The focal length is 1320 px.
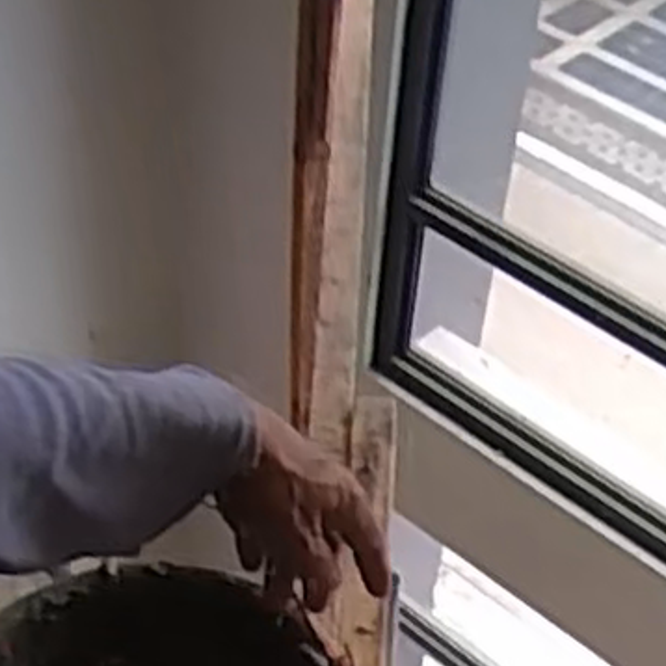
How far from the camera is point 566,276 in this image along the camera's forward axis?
7.101 ft

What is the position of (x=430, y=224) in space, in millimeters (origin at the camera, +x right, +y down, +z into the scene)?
(162, -178, 2214)

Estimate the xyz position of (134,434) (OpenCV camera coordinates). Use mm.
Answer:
(-83, 42, 554)

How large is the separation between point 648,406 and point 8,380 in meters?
1.772

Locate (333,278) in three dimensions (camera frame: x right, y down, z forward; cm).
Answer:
(0.1, -5.1, 126.3)

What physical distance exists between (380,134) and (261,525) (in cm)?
153.0

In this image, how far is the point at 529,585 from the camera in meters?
2.608

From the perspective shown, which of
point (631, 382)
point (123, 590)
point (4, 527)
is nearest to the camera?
point (4, 527)

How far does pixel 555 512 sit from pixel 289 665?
1.793m

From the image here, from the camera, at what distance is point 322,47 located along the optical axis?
161.6cm

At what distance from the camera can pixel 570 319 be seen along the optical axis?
217.2 cm

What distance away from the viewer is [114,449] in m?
0.550

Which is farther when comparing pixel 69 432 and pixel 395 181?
pixel 395 181

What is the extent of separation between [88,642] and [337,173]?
0.712 m

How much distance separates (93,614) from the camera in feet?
2.614

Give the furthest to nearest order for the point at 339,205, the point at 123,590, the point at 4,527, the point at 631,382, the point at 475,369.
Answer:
1. the point at 475,369
2. the point at 631,382
3. the point at 339,205
4. the point at 123,590
5. the point at 4,527

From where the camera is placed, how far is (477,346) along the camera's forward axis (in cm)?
247.8

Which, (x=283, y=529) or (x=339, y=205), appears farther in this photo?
(x=339, y=205)

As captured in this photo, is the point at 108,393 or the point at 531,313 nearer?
the point at 108,393

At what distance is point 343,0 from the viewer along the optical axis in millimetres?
1574

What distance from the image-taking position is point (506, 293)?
2.252 meters

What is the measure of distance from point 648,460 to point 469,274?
17.40 inches

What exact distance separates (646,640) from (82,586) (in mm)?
1826
